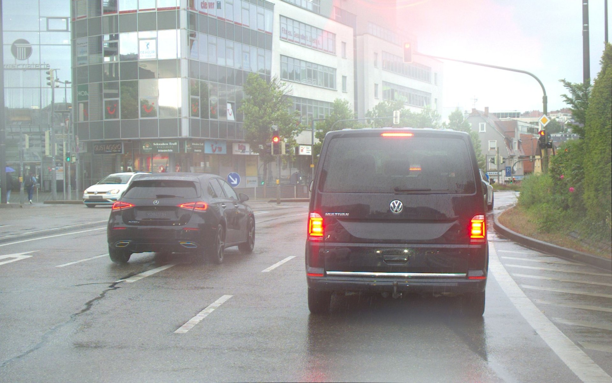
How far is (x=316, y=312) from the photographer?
10731 millimetres

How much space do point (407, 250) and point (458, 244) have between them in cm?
51

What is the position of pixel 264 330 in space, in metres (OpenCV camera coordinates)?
(-0.39, 1.39, 10.70)

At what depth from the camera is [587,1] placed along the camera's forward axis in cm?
3086

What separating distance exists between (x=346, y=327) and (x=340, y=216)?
3.56 feet

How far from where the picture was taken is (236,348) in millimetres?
10195

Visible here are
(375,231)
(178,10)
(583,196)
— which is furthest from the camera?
(178,10)

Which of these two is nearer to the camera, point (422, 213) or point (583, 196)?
point (422, 213)

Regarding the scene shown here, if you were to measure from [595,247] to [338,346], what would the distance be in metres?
10.2

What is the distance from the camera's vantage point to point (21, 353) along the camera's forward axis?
9178 mm

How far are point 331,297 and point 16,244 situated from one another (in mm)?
12337

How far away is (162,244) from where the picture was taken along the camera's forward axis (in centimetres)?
1657

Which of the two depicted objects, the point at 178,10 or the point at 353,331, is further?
the point at 178,10

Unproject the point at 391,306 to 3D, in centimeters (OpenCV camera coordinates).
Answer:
(85, 115, 1063)

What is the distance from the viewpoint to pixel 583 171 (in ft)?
74.1

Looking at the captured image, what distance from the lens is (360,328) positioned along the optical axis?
10642 mm

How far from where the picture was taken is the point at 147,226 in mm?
16645

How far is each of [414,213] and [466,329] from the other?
122 cm

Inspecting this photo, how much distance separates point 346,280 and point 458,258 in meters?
1.11

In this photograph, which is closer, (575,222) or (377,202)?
(377,202)

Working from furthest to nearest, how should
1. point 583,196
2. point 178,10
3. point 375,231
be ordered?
point 178,10 → point 583,196 → point 375,231

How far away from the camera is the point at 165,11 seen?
7997 cm

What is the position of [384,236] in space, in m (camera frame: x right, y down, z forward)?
(0.79, 0.47, 10.67)
